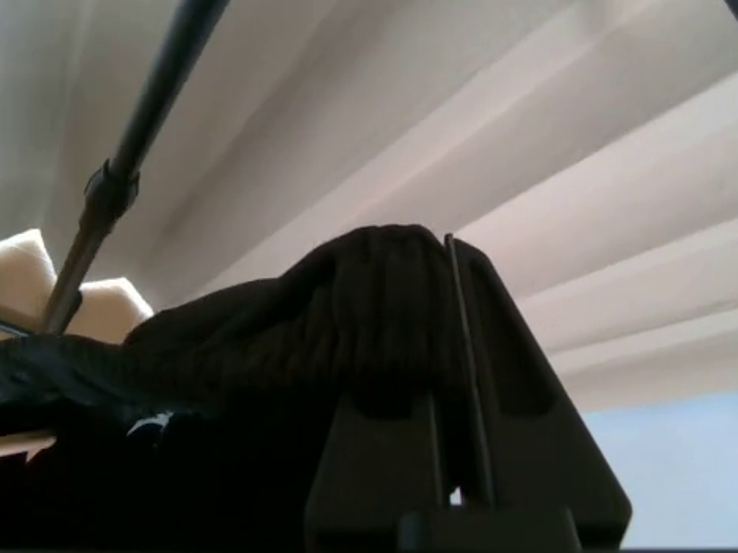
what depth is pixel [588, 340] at Roughly 843mm
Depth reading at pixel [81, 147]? Roughly 779mm
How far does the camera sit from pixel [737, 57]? Roughly 406mm
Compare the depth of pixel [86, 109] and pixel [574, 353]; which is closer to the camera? Pixel [86, 109]
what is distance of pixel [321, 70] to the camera Roughly 551mm
